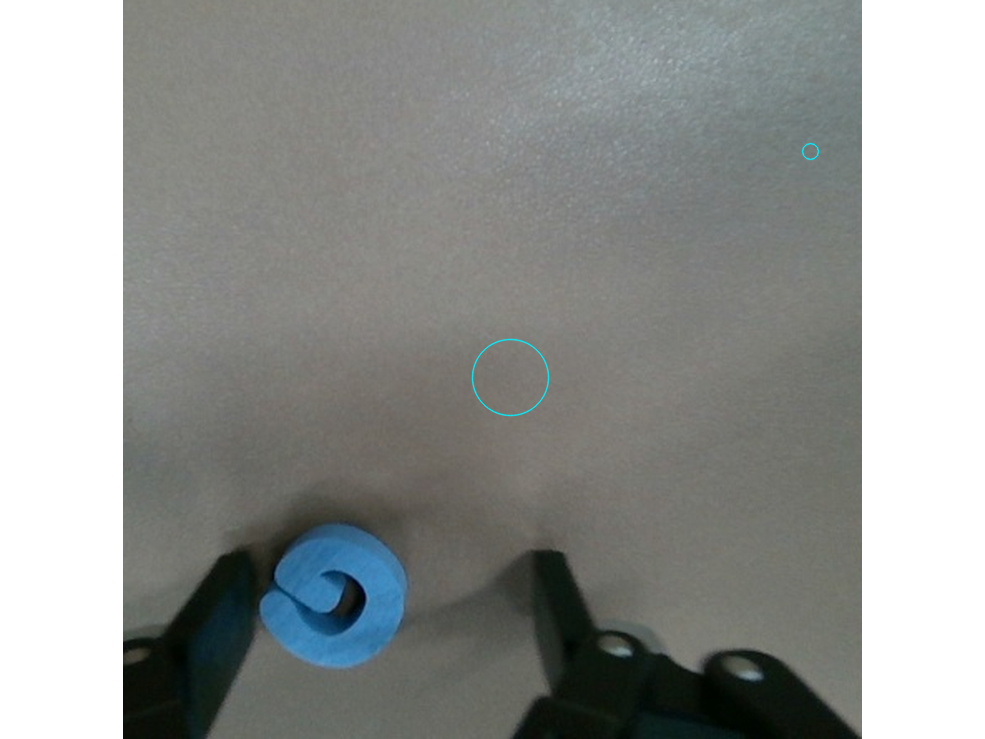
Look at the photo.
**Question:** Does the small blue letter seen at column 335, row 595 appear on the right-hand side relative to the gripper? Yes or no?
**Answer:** No

